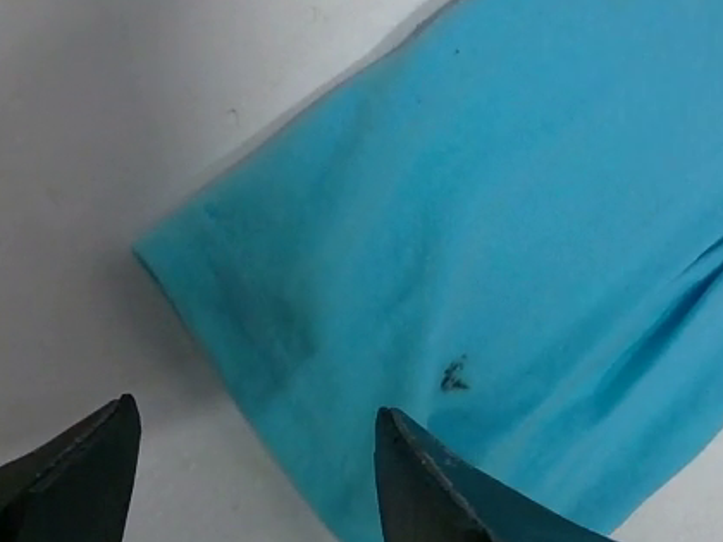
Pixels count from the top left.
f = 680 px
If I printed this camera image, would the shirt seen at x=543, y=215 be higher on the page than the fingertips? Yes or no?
Yes

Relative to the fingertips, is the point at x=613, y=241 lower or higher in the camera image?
Higher

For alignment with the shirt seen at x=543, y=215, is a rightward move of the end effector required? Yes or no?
Yes

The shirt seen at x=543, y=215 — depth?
7.9 in

